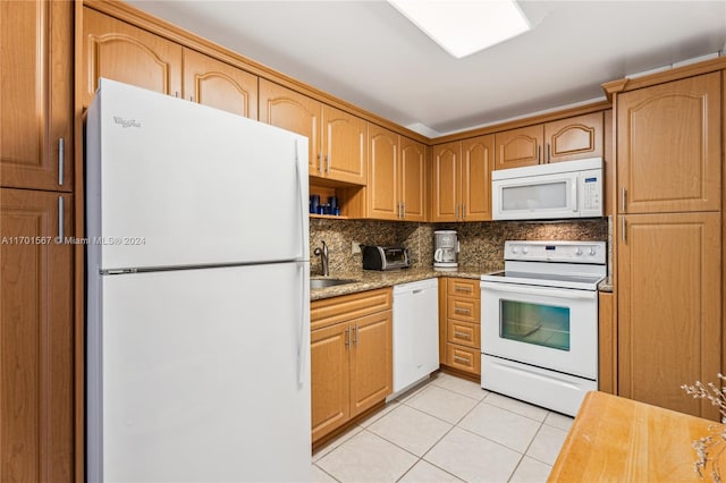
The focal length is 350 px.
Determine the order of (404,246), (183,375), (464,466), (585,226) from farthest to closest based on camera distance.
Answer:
(404,246) > (585,226) > (464,466) > (183,375)

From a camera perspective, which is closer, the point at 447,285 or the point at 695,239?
the point at 695,239

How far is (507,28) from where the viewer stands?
1651mm

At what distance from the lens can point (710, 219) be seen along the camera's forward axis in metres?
1.88

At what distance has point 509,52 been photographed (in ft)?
6.71

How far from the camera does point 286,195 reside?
4.76 ft

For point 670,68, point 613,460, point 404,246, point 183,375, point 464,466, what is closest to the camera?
point 613,460

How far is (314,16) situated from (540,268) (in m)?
2.43

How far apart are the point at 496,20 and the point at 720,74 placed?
133 centimetres

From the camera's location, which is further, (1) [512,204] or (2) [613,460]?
(1) [512,204]

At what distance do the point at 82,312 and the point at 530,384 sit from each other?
8.46 ft

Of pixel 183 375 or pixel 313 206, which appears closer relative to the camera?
pixel 183 375

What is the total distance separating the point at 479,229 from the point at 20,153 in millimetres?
3137

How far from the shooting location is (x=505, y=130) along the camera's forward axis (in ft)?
9.58

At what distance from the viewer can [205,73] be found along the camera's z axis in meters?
1.72

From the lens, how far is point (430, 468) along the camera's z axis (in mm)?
1794

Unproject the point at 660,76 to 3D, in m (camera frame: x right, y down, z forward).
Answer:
(1.70, -0.94, 2.00)

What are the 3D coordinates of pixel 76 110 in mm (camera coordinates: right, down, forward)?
(-967, -442, 1183)

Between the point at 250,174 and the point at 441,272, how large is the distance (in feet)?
6.61

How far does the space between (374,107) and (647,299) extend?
2317 mm

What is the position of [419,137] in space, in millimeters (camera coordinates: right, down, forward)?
(518, -957, 3230)

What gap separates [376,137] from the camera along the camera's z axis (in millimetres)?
2768

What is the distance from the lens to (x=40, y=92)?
1.12 metres
